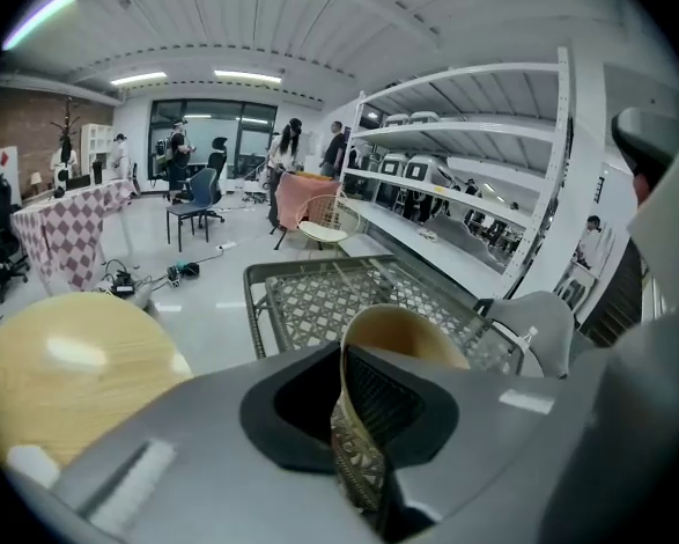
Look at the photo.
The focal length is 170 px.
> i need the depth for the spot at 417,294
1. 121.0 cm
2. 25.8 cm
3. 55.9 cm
3
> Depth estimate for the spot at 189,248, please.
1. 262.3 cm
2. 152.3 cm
2
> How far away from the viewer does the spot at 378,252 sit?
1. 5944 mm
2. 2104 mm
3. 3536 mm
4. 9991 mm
2
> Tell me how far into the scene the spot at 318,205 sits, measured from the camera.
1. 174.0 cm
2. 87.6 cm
1
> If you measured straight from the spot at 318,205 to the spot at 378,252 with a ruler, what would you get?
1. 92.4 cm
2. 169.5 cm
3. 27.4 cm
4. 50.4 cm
1
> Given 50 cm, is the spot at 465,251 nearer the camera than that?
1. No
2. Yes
1
